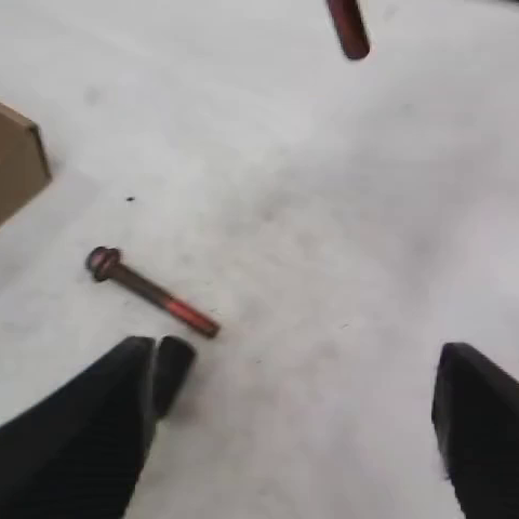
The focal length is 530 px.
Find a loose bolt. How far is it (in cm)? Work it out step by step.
Location: (151, 293)
Opposite edges: (88, 255), (216, 321)
Size in pixels = sqrt((216 - 88)^2 + (321 - 255)^2) = 144 px
Actual size ≈ 7.3 cm
Depth = focal length * actual size / size in pixels = 530 * 7.3 / 144 = 26.9 cm
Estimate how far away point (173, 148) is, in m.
0.343
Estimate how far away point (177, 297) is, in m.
0.275
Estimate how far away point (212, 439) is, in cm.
23.4
